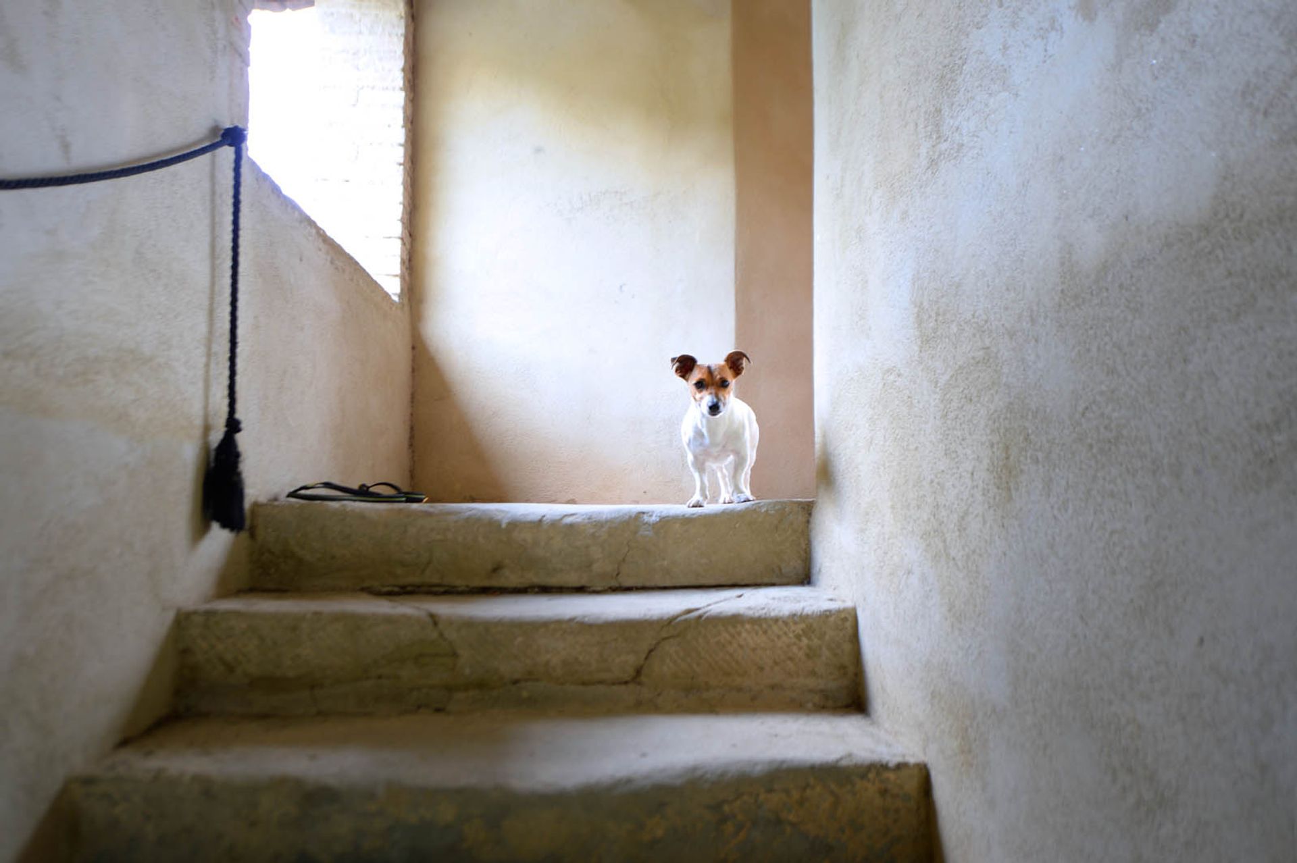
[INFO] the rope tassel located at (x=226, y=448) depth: 1.56 metres.
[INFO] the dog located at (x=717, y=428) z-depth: 2.15 metres.
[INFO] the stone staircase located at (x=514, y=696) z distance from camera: 1.48 metres.
